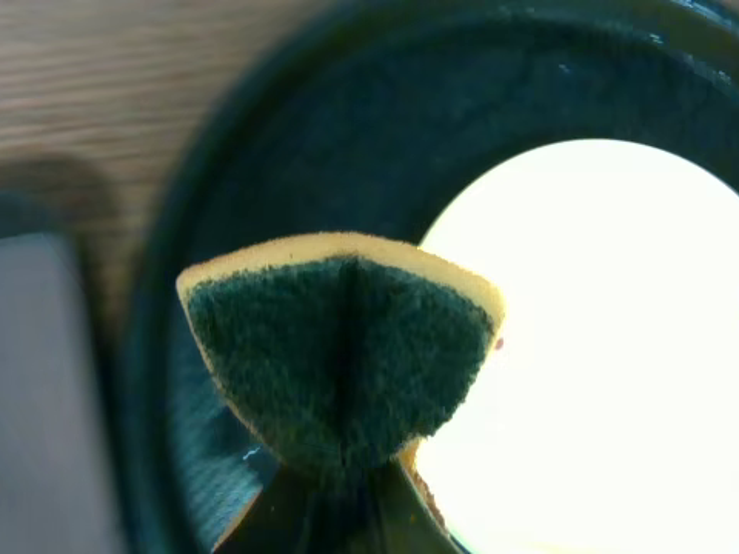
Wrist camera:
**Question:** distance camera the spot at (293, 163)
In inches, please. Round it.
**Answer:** 8 inches

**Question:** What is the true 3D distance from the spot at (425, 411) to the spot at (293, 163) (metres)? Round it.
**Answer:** 0.16 metres

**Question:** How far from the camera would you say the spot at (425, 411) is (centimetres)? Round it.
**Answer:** 8 centimetres

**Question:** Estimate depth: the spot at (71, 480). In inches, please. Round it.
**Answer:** 8 inches

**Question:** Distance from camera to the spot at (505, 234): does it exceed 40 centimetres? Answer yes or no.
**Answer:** no

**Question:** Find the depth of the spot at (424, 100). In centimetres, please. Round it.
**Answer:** 23 centimetres

